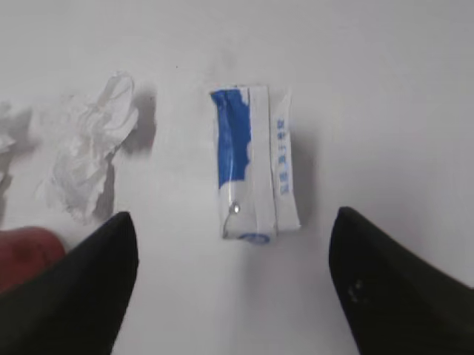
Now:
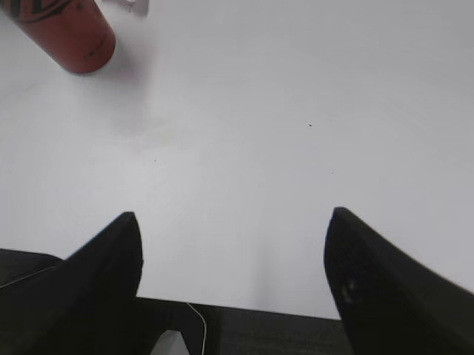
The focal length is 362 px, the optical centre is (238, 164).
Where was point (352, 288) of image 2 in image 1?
on the gripper
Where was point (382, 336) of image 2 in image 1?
on the gripper
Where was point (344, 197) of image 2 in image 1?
out of view
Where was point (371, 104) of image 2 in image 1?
out of view
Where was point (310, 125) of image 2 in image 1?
out of view
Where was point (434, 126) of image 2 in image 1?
out of view
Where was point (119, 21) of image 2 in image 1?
[77, 230]
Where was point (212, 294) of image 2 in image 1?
out of view
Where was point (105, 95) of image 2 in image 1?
hidden
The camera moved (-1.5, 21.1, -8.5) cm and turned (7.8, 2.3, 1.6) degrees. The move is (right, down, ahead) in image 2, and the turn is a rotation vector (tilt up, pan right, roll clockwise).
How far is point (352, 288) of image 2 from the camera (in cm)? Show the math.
Match in image 1: it moves with the camera, so can't triangulate
Depth by eye ≈ 9.9 cm
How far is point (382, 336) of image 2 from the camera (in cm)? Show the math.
Match in image 1: it moves with the camera, so can't triangulate
Depth by eye ≈ 8.1 cm
